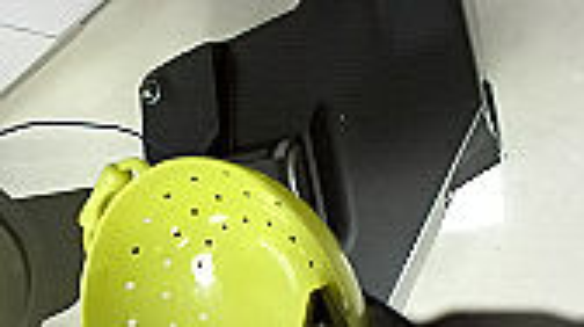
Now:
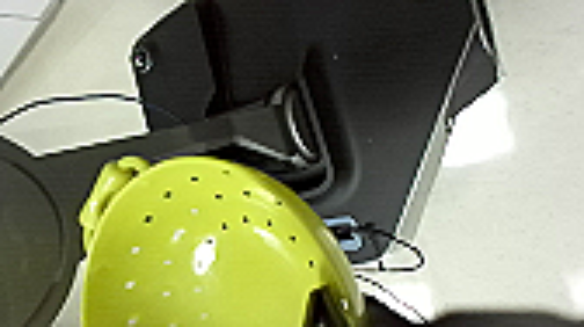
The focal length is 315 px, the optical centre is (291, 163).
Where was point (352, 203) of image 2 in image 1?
hidden
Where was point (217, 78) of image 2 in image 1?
[222, 120]
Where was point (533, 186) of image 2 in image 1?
[528, 268]
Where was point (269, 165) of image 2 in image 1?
hidden
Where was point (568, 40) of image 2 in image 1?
[565, 128]
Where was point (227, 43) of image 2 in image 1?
[238, 88]
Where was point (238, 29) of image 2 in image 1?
[250, 77]
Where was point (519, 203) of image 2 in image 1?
[514, 285]
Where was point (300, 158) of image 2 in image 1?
hidden
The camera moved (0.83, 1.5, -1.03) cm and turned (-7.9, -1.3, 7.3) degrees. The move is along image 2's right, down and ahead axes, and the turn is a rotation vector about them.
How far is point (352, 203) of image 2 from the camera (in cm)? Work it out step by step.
In image 1: hidden, so can't triangulate
Estimated depth ~ 45.9 cm
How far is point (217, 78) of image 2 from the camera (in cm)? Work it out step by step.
In image 1: (222, 120)
Lens distortion: small
With the camera's turn undone = (222, 120) rotated by (7.9, 1.3, -7.3) degrees = (220, 84)
Disparity in y = 84 - 78 = 6 px, too small to triangulate
Estimated depth ~ 60.5 cm
